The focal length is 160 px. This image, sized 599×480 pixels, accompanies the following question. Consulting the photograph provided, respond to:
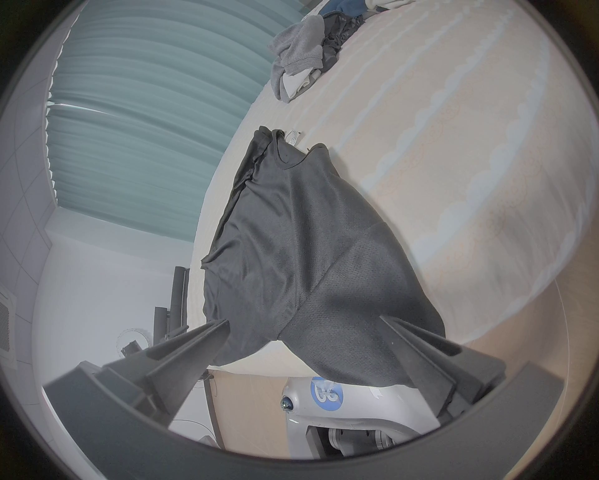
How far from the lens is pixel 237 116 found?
48.26 inches

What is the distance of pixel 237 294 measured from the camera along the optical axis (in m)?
0.291

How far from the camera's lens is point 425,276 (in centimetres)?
8.9

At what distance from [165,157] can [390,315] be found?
2.095 m

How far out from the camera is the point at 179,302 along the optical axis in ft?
5.899

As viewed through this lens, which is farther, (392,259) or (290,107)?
(290,107)

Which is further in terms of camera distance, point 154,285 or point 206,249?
point 154,285

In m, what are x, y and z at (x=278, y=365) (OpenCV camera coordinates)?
(-0.028, 0.167, 0.182)

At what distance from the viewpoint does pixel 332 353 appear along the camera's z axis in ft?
0.371

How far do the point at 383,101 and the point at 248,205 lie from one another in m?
0.297

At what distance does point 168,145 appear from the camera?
1.189 metres

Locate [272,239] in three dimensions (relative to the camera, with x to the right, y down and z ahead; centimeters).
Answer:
(-3.9, -0.1, 22.9)

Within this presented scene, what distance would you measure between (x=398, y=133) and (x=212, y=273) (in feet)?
1.756

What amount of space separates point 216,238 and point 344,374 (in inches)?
19.81

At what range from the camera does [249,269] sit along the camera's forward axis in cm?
26.5

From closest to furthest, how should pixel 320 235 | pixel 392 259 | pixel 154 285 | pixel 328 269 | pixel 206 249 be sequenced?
pixel 392 259
pixel 328 269
pixel 320 235
pixel 206 249
pixel 154 285

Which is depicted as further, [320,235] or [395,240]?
[320,235]

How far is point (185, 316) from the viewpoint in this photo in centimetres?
175.5

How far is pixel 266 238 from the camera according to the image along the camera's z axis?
240mm

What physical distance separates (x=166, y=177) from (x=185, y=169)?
26.4 cm

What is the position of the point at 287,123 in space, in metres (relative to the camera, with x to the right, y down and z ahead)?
(-0.027, -0.255, 0.307)

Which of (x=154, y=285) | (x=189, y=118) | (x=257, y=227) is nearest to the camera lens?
(x=257, y=227)

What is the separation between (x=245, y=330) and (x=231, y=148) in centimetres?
105.0
